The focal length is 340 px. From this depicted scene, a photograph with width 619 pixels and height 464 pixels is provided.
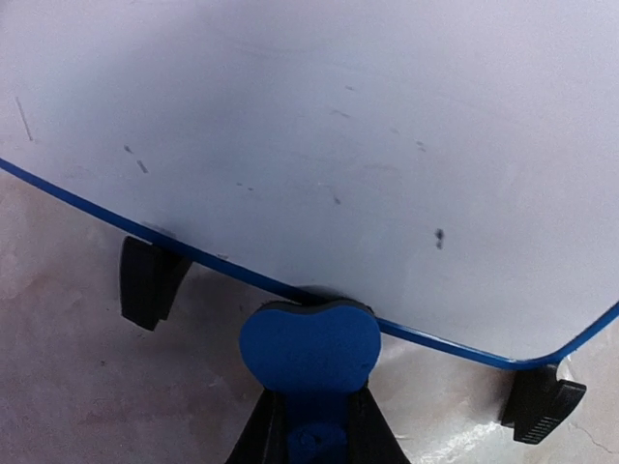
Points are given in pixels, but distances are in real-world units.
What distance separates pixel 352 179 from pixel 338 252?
20 millimetres

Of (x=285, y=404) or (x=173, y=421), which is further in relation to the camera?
(x=173, y=421)

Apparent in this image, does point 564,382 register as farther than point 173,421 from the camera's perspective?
No

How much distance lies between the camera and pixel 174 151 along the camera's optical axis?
0.079 meters

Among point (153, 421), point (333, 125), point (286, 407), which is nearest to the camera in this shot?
point (333, 125)

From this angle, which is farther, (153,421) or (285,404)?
(153,421)

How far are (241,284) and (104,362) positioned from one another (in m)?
0.065

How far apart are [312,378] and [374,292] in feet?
0.093

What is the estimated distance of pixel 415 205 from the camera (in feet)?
0.234

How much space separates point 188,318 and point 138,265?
0.034 metres

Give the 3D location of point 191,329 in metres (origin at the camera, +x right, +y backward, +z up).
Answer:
(-0.044, -0.118, -0.036)

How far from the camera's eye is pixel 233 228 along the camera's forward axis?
86 millimetres

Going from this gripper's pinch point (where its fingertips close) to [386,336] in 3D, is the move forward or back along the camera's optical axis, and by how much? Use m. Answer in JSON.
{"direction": "forward", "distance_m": 0.027}

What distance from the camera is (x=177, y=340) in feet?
0.383

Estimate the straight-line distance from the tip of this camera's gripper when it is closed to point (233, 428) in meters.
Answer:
0.039

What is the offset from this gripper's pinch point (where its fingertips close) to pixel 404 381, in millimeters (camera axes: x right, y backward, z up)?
(34, -23, -5)

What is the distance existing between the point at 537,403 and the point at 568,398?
0.013m

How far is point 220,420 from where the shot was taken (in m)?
0.109

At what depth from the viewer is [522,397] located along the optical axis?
102 millimetres

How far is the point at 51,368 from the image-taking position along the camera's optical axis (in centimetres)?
10.8

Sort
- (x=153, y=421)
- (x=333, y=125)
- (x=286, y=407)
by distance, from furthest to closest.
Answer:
(x=153, y=421) > (x=286, y=407) > (x=333, y=125)

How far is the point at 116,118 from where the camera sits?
0.253ft

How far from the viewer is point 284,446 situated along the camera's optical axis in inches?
3.16

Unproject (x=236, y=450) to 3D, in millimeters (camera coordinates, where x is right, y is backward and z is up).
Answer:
(-16, -64, -48)

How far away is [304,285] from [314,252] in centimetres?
1.2

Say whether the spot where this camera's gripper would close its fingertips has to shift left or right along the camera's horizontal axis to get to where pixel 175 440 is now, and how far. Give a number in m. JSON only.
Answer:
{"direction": "left", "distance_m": 0.052}

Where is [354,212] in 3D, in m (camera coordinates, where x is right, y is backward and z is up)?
(0.010, -0.075, 0.005)
